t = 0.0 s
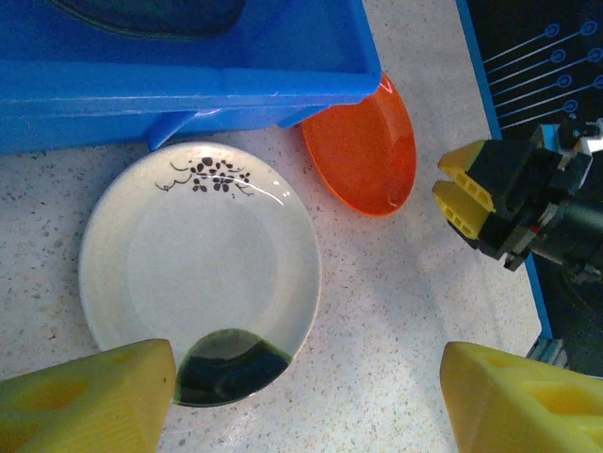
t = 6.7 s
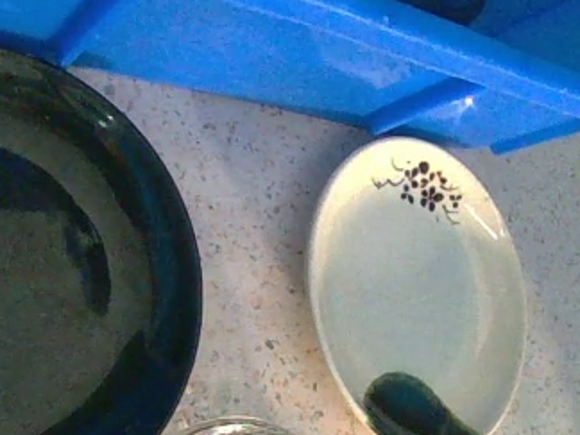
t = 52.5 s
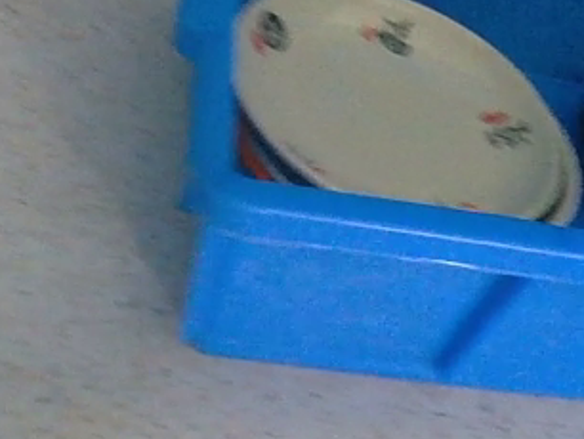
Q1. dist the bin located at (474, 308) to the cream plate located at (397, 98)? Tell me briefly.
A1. About 141 millimetres apart.

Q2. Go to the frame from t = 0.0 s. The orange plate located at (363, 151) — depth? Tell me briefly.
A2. Maybe 337 millimetres.

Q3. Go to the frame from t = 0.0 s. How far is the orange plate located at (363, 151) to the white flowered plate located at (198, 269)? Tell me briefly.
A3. Approximately 190 millimetres.

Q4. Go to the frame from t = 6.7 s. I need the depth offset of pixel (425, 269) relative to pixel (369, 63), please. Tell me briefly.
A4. The gap is 91 millimetres.

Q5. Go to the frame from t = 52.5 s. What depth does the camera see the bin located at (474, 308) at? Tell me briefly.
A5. Estimated at 245 millimetres.

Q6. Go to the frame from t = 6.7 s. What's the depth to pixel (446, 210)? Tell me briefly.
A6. Maybe 368 millimetres.

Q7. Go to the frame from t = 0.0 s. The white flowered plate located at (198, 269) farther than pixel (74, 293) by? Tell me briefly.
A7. Roughly 43 millimetres.

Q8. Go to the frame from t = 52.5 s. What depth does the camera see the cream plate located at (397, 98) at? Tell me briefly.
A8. Its depth is about 357 millimetres.

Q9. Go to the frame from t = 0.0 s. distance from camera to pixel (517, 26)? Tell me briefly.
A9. Somewhere near 547 millimetres.

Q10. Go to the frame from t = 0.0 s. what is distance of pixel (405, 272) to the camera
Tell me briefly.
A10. 359 millimetres or so.

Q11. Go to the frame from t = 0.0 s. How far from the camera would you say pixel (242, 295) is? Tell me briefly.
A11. Close to 239 millimetres.

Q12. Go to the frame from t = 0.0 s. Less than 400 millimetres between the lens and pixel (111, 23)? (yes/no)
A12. yes

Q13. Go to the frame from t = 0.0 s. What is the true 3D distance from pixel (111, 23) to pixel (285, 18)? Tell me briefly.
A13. Roughly 100 millimetres.

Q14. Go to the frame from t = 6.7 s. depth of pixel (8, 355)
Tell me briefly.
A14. It's 215 millimetres away.

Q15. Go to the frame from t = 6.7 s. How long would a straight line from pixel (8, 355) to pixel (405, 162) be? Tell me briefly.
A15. They're about 208 millimetres apart.

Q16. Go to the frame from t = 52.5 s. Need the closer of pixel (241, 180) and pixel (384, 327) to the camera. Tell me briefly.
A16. Pixel (241, 180) is closer to the camera.

